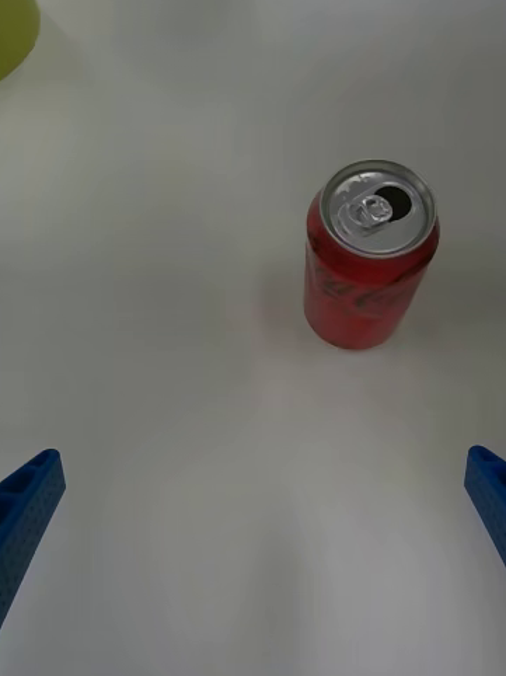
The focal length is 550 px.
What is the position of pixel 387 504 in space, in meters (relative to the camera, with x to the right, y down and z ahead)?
(0.079, 0.097, 0.325)

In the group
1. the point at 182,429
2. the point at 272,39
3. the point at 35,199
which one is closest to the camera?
the point at 182,429

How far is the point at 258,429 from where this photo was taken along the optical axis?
34.6cm

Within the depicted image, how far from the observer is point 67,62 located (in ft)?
1.529

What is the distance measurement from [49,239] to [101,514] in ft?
0.656

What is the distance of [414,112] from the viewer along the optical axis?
16.60 inches

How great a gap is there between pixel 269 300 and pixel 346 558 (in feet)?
0.547

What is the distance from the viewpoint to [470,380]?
346 millimetres

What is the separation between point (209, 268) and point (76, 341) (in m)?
0.103

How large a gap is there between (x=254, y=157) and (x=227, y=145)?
0.025m

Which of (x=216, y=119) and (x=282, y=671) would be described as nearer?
(x=282, y=671)

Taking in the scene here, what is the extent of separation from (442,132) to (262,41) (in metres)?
0.175

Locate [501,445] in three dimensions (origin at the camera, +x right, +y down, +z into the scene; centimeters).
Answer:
(15.0, 6.4, 33.1)

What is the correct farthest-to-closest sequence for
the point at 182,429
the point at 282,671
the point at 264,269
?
the point at 264,269 → the point at 182,429 → the point at 282,671

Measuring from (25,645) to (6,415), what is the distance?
133mm

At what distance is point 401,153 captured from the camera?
1.342 feet

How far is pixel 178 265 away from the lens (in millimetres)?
389

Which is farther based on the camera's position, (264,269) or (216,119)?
(216,119)

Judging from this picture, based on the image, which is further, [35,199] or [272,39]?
[272,39]

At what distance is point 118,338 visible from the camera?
0.374 metres

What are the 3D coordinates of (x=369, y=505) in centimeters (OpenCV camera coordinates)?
(6.8, 9.7, 32.5)

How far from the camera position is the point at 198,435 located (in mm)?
348

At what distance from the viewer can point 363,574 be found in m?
0.313
